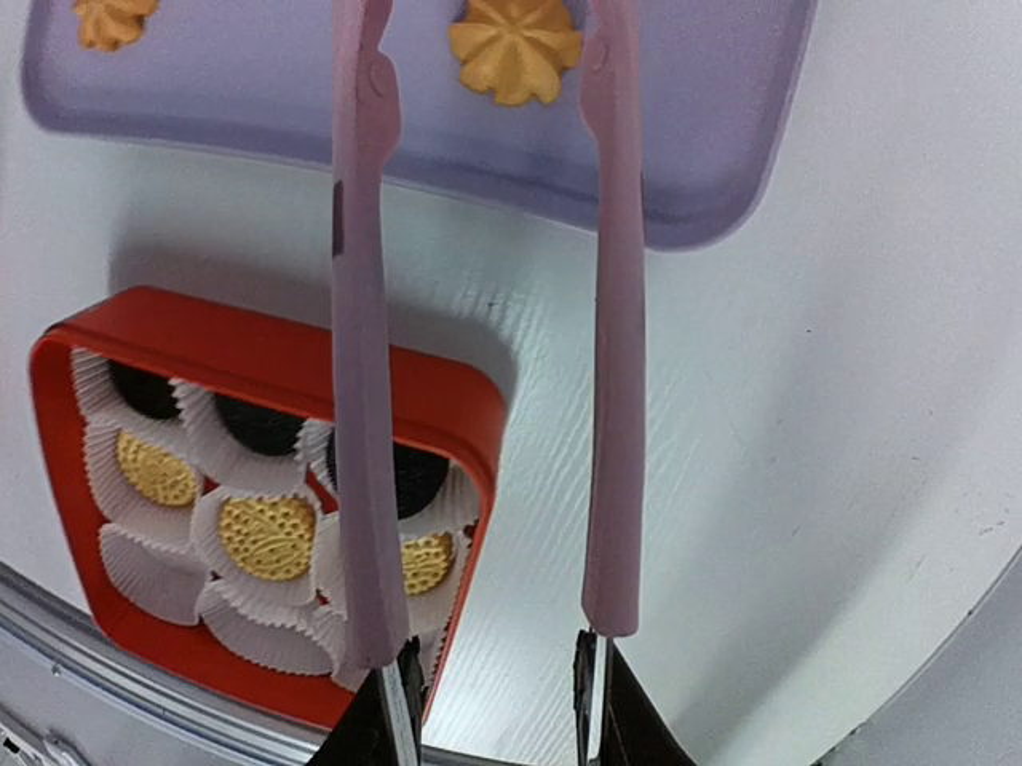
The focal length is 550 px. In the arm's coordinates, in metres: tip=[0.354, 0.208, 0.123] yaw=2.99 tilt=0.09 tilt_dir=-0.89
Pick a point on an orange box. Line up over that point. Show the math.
Orange box: at (264, 359)
Where the gripper would land: (517, 391)
Offset right in the picture ≈ -0.082 m
Offset up in the picture ≈ 0.027 m
Picture right, in the arm's axes = (cos(yaw), sin(yaw)) = (cos(2.99), sin(2.99)) = (-0.989, 0.151)
Picture up, in the arm's axes = (-sin(yaw), cos(yaw)) = (-0.151, -0.989)
Move = offset right × picture right + offset up × picture up = -0.082 × (-0.989, 0.151) + 0.027 × (-0.151, -0.989) = (0.077, -0.039) m
Goal = tip + move = (0.354, 0.208) + (0.077, -0.039) = (0.431, 0.169) m
Distance to move = √(0.077² + (-0.039)²) = 0.086 m
Lined up before the move (within 0.02 m)? 0.086 ≥ 0.02, so no
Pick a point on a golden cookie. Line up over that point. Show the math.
Golden cookie: at (264, 533)
Where the gripper would land: (517, 391)
Offset right in the picture ≈ -0.114 m
Offset up in the picture ≈ -0.066 m
Picture right, in the arm's axes = (cos(yaw), sin(yaw)) = (cos(2.99), sin(2.99)) = (-0.989, 0.151)
Picture up, in the arm's axes = (-sin(yaw), cos(yaw)) = (-0.151, -0.989)
Move = offset right × picture right + offset up × picture up = -0.114 × (-0.989, 0.151) + (-0.066) × (-0.151, -0.989) = (0.123, 0.048) m
Goal = tip + move = (0.354, 0.208) + (0.123, 0.048) = (0.477, 0.256) m
Distance to move = √(0.123² + 0.048²) = 0.132 m
Lined up before the move (within 0.02 m)? 0.132 ≥ 0.02, so no
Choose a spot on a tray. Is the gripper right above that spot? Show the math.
Tray: at (229, 75)
Where the gripper would land: (517, 391)
Offset right in the picture ≈ -0.103 m
Offset up in the picture ≈ 0.127 m
Picture right, in the arm's axes = (cos(yaw), sin(yaw)) = (cos(2.99), sin(2.99)) = (-0.989, 0.151)
Picture up, in the arm's axes = (-sin(yaw), cos(yaw)) = (-0.151, -0.989)
Move = offset right × picture right + offset up × picture up = -0.103 × (-0.989, 0.151) + 0.127 × (-0.151, -0.989) = (0.083, -0.141) m
Goal = tip + move = (0.354, 0.208) + (0.083, -0.141) = (0.437, 0.067) m
Distance to move = √(0.083² + (-0.141)²) = 0.164 m
Lined up (within 0.02 m)? 0.164 ≥ 0.02, so no
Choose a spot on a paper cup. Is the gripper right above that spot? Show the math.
Paper cup: at (162, 581)
Where the gripper would land: (517, 391)
Offset right in the picture ≈ -0.194 m
Offset up in the picture ≈ -0.110 m
Picture right, in the arm's axes = (cos(yaw), sin(yaw)) = (cos(2.99), sin(2.99)) = (-0.989, 0.151)
Picture up, in the arm's axes = (-sin(yaw), cos(yaw)) = (-0.151, -0.989)
Move = offset right × picture right + offset up × picture up = -0.194 × (-0.989, 0.151) + (-0.110) × (-0.151, -0.989) = (0.208, 0.079) m
Goal = tip + move = (0.354, 0.208) + (0.208, 0.079) = (0.562, 0.287) m
Distance to move = √(0.208² + 0.079²) = 0.222 m
Lined up (within 0.02 m)? 0.222 ≥ 0.02, so no
